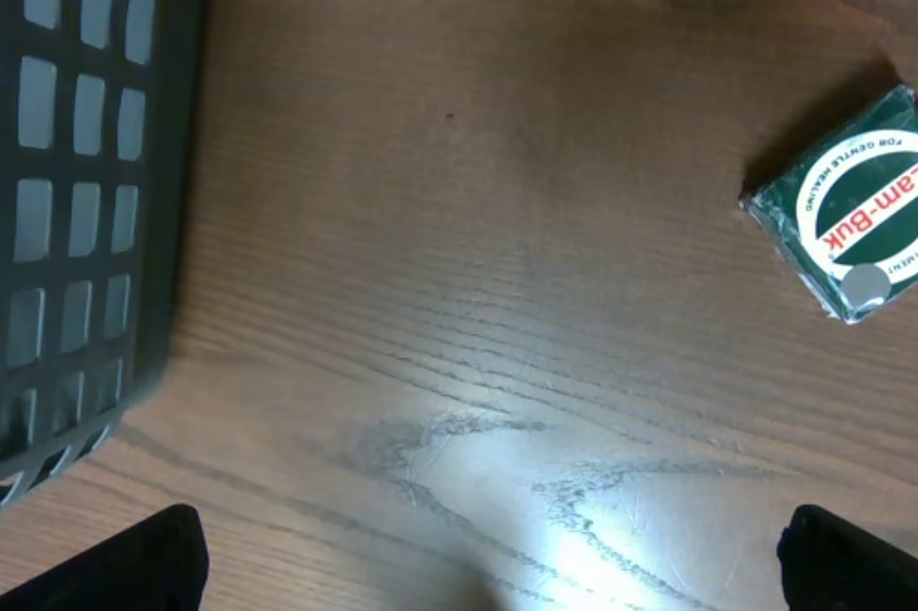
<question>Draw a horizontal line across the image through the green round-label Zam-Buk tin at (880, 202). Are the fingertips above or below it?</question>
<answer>Below.</answer>
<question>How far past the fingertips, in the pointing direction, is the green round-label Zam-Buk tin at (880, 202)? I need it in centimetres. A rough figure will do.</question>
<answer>14 centimetres.</answer>
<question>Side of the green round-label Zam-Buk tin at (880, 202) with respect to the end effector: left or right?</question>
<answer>Right.</answer>
